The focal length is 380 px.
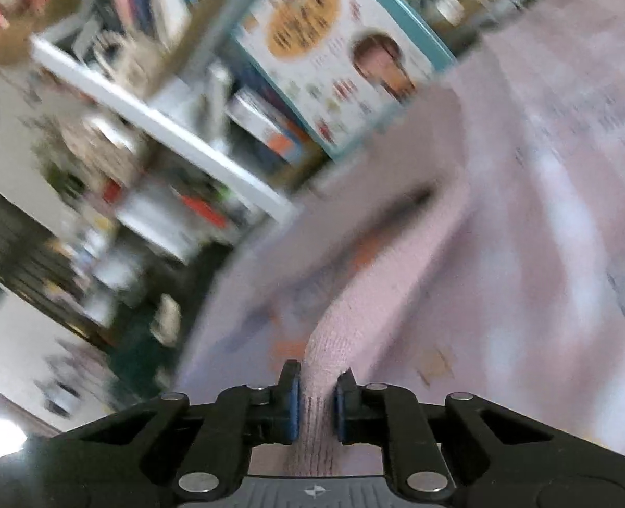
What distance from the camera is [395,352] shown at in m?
0.23

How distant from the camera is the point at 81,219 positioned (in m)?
1.37

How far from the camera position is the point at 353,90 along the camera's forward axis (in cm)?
51.5

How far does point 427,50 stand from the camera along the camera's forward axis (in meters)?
0.43

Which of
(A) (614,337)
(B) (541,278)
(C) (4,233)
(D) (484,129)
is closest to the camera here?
(A) (614,337)

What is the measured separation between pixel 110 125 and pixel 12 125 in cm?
89.3

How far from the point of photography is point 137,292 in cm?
88.9

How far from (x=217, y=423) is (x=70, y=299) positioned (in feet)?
7.73

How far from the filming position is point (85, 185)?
1.24 m

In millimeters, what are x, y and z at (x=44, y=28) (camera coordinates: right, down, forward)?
(-515, -448, 525)

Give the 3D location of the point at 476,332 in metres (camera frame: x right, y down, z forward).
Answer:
(0.087, 0.041, 0.191)

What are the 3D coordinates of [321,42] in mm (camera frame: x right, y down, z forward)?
(12, -302, 498)

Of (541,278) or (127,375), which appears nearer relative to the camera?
(541,278)

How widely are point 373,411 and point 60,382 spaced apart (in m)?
2.85

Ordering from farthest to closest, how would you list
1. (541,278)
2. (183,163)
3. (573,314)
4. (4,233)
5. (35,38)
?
(4,233), (183,163), (35,38), (541,278), (573,314)

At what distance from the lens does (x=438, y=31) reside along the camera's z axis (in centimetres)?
43.9

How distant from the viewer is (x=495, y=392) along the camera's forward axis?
158mm

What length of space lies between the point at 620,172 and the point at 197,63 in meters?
0.72

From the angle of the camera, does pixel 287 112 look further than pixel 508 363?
Yes

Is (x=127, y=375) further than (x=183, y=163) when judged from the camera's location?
No

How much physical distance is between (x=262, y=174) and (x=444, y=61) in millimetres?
427

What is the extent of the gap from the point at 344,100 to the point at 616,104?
40.4cm

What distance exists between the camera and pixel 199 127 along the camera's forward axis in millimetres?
728
